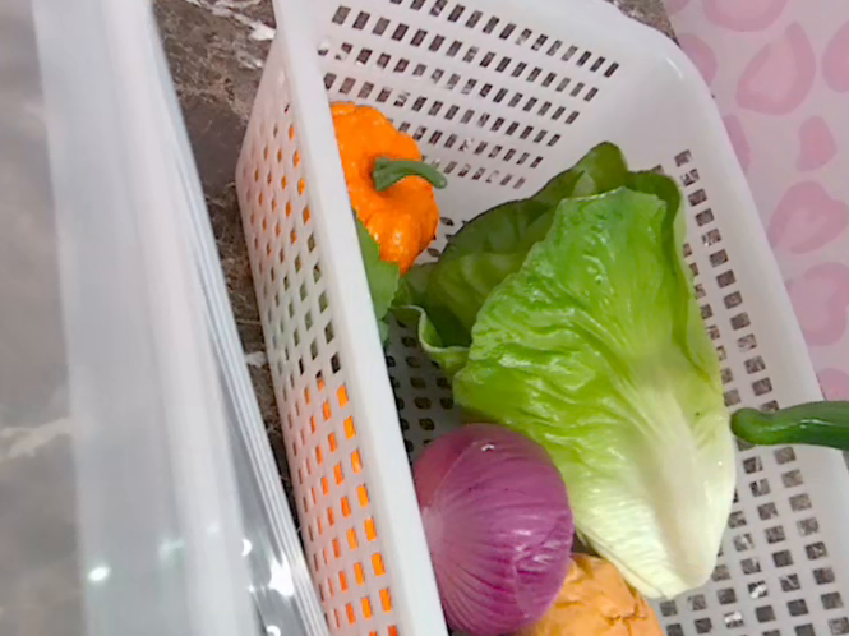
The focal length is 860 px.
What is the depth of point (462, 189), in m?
0.447
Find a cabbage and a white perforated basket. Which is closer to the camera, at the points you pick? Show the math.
Cabbage: pixel (554, 300), depth: about 32.3 cm
White perforated basket: pixel (503, 67), depth: about 39.4 cm
Depths: 32.3 < 39.4
Closer to the camera: cabbage
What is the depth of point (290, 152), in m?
0.299
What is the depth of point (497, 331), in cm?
32.5
